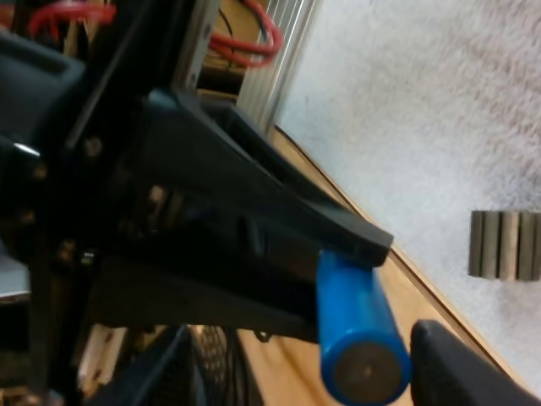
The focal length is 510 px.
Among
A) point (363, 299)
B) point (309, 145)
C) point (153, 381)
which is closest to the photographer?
point (153, 381)

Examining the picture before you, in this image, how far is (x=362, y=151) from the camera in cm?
45.8

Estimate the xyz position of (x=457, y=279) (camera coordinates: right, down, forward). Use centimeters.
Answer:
(12.7, 4.7, 36.3)

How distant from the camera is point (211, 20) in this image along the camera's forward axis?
158mm

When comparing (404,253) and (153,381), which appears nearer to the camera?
(153,381)

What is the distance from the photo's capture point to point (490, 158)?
1.121ft

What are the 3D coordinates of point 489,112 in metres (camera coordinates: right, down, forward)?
(0.141, -0.066, 0.344)

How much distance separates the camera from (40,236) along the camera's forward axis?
13.9 cm

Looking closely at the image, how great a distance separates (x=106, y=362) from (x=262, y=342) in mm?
421

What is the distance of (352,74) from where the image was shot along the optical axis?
1.561 feet

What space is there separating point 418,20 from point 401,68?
37 mm

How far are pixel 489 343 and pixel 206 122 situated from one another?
11.01 inches

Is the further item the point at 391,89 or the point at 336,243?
the point at 391,89

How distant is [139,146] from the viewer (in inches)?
5.31

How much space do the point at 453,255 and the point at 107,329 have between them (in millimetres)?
269

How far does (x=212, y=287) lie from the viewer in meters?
0.142

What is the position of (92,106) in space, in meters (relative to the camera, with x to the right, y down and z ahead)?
(-0.049, -0.028, 0.139)

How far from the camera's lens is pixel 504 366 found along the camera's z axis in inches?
12.92

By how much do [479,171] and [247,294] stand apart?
25.6 cm

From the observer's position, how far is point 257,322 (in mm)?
141

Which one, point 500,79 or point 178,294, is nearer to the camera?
point 178,294

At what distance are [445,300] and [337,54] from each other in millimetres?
256

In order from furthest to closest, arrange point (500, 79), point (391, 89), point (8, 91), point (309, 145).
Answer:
point (309, 145) → point (391, 89) → point (500, 79) → point (8, 91)
